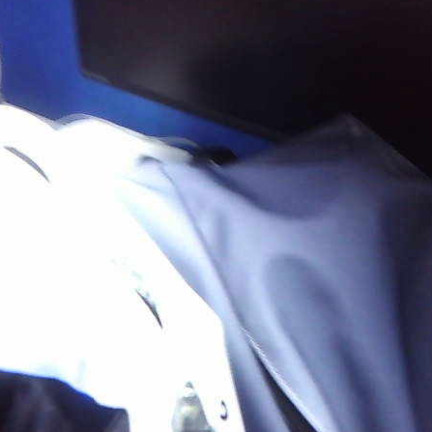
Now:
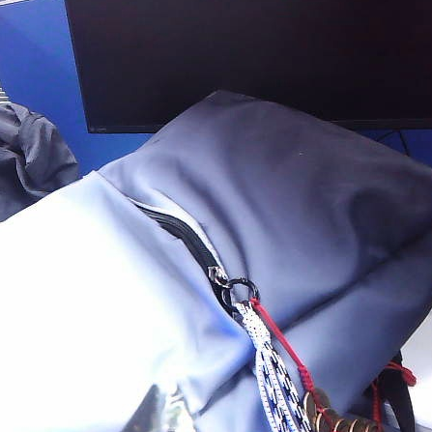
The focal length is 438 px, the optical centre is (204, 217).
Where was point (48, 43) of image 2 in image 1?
out of view
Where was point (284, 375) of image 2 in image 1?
out of view
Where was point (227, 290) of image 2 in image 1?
out of view
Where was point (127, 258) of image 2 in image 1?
out of view
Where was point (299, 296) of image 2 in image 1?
out of view
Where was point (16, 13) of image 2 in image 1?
out of view
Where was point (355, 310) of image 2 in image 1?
out of view
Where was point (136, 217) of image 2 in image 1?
out of view
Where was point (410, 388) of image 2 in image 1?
out of view
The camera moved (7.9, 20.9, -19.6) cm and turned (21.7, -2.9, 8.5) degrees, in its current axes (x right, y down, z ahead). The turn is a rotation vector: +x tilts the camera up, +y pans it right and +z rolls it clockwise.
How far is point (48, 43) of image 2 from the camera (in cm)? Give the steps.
Same point in image 1: out of view, so can't triangulate
Depth ≈ 87.1 cm
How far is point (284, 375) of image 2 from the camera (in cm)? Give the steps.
Same point in image 1: out of view, so can't triangulate
Depth ≈ 24.4 cm
